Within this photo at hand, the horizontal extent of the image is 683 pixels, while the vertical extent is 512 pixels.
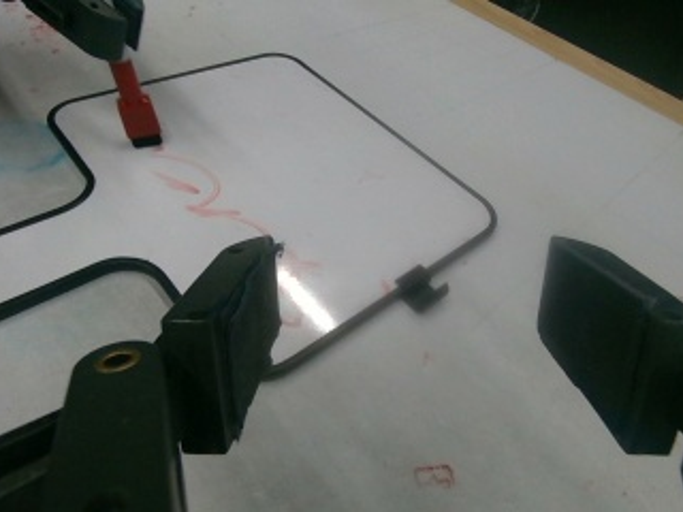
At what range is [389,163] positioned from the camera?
0.861 feet

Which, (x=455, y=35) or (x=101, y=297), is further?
(x=455, y=35)

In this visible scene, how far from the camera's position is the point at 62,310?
7.20 inches

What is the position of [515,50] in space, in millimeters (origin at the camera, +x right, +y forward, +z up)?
(151, 392, 179)

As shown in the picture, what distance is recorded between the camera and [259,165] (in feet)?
0.81

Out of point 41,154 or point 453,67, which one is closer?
point 41,154

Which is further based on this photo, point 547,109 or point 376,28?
point 376,28

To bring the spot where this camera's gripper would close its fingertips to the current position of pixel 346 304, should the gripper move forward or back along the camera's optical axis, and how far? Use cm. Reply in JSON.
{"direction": "forward", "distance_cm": 8.5}

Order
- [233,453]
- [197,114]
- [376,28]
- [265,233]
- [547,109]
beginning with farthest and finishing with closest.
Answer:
[376,28] > [547,109] > [197,114] > [265,233] > [233,453]

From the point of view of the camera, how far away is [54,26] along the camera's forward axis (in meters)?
0.20

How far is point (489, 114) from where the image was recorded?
317 mm

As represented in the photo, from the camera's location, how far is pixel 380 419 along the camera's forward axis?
0.17 meters

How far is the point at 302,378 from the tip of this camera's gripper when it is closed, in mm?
79

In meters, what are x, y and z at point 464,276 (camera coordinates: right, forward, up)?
(0.058, 0.217, -0.010)

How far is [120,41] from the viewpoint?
201mm

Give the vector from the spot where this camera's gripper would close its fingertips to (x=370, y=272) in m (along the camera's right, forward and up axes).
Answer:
(-0.003, 0.098, 0.001)

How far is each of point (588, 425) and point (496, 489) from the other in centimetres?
4.9

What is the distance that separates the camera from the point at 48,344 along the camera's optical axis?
173 mm

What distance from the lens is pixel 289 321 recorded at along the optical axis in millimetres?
188

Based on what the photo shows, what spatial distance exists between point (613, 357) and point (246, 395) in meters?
0.07

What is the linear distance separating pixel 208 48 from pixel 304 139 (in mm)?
121

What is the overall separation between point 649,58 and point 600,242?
1.55 m

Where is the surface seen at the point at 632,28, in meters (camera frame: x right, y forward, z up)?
(0.933, 1.416, 0.729)

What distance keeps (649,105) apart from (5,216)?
17.92 inches

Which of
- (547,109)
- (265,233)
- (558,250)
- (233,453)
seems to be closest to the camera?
(558,250)

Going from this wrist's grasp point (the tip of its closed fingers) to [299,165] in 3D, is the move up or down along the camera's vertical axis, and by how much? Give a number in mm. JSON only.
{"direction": "up", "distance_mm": 57}

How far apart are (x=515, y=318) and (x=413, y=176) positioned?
9.8 cm
